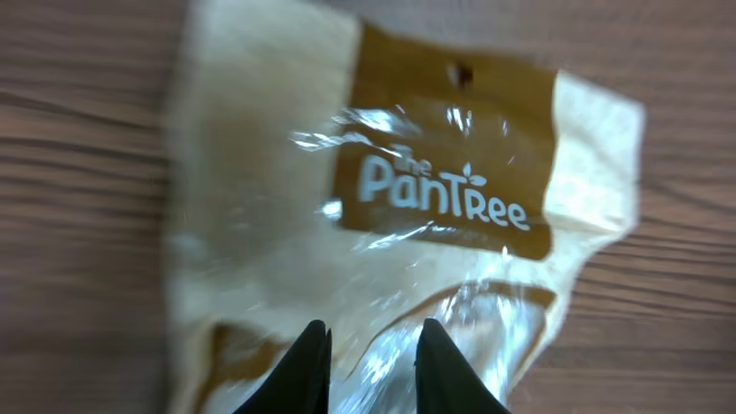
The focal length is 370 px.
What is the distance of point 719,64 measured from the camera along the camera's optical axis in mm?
134

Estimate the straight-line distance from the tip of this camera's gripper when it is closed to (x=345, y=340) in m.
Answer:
0.034

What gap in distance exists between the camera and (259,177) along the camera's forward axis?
0.365ft

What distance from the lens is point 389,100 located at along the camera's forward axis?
0.371 feet

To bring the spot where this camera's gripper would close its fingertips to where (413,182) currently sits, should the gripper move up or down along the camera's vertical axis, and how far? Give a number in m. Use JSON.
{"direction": "up", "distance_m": 0.042}

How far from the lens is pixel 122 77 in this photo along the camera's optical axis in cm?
10.1

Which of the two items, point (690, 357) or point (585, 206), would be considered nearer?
point (585, 206)

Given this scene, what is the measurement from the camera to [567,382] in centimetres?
15.4

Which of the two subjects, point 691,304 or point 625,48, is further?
point 691,304

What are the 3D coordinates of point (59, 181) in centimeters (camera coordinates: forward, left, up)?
(10.3, 8.7, 0.8)

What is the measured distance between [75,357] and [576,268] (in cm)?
17.3

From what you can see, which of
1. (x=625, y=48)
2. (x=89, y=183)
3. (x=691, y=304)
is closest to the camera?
(x=89, y=183)

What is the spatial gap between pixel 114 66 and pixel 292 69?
47 mm

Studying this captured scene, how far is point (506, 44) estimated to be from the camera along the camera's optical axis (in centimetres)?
11.8

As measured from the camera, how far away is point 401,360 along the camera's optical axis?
13.2cm

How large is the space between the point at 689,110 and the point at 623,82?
0.031m

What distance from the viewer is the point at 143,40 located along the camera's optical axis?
10.0cm

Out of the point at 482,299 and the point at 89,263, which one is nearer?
the point at 89,263

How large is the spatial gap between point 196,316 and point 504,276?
0.104 meters

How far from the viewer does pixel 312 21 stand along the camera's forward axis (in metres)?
0.105

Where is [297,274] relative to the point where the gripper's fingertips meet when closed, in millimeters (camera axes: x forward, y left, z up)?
(25, 23, 13)

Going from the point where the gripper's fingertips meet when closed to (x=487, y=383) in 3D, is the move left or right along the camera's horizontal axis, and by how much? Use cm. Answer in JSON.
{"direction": "right", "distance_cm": 4.5}

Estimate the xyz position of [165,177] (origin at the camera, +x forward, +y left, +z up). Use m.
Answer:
(0.108, 0.060, 0.009)

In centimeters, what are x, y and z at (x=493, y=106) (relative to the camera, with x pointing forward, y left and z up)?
(12.0, -3.9, 3.3)

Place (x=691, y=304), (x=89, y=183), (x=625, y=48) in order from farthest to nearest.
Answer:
(x=691, y=304)
(x=625, y=48)
(x=89, y=183)

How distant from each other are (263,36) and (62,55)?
5.2cm

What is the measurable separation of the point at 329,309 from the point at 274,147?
0.055 metres
